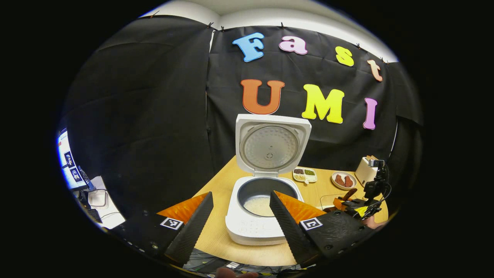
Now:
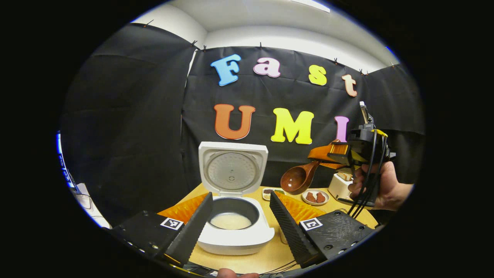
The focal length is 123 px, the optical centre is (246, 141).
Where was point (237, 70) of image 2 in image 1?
[261, 47]
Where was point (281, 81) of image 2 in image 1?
[309, 59]
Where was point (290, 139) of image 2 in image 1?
[321, 117]
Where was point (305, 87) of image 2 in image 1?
[334, 65]
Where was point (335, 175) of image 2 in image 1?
[363, 158]
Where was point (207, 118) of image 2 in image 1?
[234, 94]
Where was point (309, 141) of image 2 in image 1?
[340, 120]
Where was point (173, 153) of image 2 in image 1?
[199, 132]
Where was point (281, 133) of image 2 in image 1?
[312, 110]
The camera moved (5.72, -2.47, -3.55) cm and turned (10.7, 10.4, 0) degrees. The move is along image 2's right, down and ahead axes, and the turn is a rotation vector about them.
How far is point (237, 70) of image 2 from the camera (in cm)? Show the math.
In image 1: (261, 47)
Lens distortion: too large to triangulate
Depth: about 84.1 cm
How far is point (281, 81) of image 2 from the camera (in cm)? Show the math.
In image 1: (309, 59)
Lens distortion: too large to triangulate
Depth: about 82.9 cm
